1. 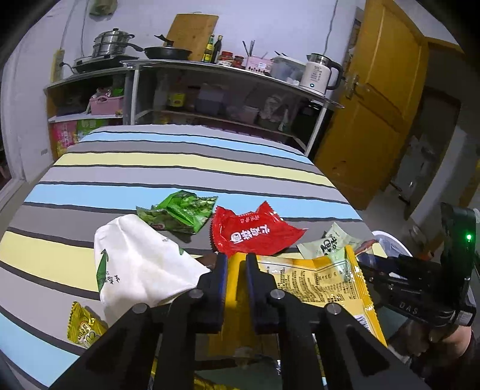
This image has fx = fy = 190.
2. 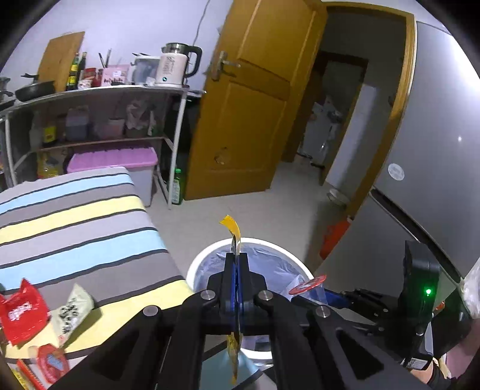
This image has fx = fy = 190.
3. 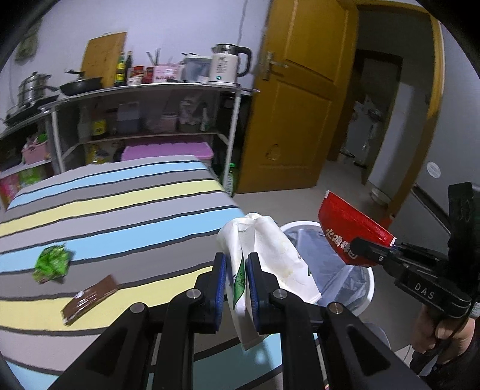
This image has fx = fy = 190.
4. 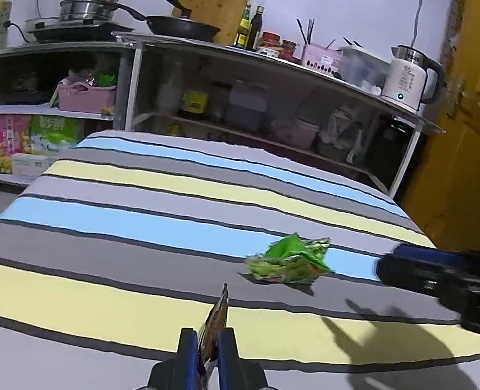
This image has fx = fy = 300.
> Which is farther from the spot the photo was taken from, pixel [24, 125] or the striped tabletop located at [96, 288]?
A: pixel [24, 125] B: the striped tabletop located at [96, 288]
A
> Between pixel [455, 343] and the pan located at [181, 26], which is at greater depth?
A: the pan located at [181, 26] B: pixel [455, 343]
A
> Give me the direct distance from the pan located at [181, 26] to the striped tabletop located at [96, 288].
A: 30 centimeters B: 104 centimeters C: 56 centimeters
B
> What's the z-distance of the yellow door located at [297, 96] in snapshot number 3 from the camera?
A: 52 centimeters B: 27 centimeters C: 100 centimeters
C
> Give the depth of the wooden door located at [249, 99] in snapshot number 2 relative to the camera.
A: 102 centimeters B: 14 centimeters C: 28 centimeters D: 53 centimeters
A
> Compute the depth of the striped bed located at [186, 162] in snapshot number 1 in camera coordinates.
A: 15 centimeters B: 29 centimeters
B
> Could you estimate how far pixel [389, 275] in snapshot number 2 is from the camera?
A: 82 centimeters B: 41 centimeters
B
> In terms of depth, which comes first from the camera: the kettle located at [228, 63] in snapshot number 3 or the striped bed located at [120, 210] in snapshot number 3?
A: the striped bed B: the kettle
A
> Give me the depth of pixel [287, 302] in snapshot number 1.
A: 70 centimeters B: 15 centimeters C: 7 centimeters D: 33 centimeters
C
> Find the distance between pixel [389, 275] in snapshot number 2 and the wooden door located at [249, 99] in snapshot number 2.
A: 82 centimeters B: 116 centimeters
B
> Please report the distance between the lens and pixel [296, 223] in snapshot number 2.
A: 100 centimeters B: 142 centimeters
B
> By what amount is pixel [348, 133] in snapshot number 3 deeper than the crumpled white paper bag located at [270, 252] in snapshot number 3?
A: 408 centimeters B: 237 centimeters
B
